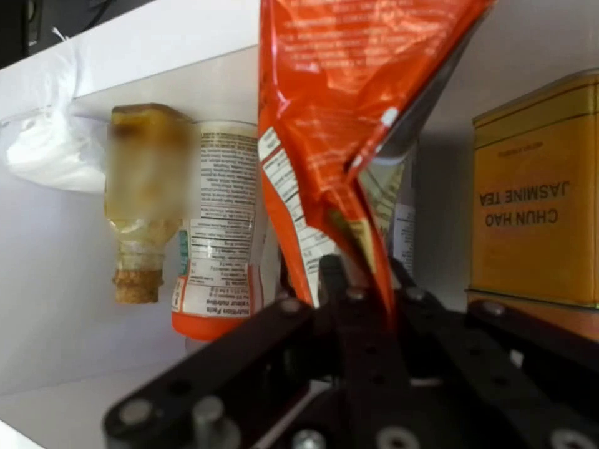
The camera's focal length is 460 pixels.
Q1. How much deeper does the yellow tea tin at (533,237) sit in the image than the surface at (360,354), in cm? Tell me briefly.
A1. Approximately 12.0 centimeters.

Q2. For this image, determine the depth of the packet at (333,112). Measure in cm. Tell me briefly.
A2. It's 13.1 centimeters away.

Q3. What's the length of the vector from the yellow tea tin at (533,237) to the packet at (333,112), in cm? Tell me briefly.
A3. My estimate is 13.5 centimeters.

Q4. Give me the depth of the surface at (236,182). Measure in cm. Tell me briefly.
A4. Somewhere near 28.9 centimeters.

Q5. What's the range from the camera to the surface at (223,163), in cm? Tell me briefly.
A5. The depth is 28.9 centimeters.

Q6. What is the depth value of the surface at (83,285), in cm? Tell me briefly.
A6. I'd estimate 36.7 centimeters.

